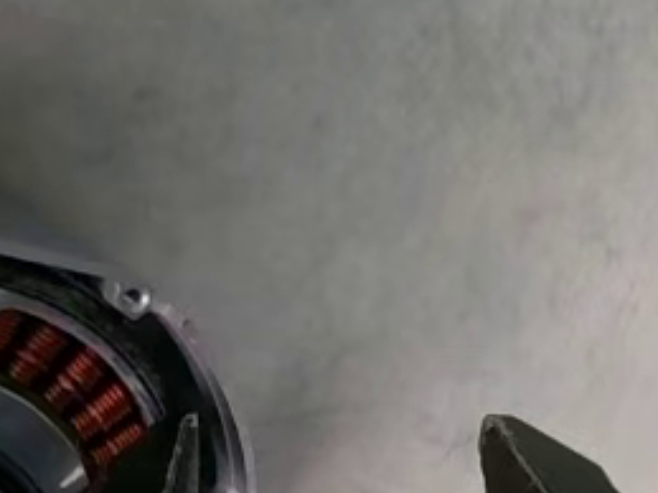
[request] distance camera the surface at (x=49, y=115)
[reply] 11.4cm
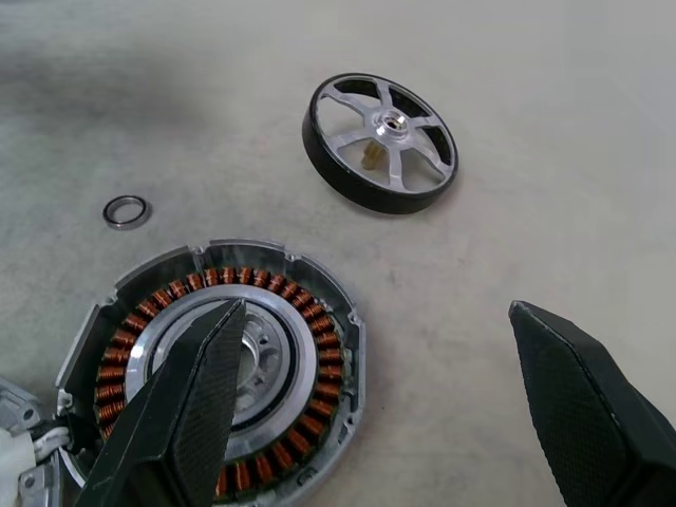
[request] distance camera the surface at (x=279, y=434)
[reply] 11.4cm
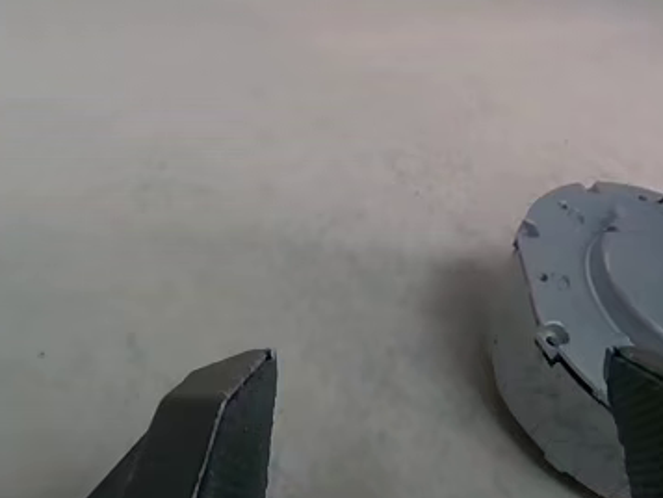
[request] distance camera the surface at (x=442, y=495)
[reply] 17.2cm
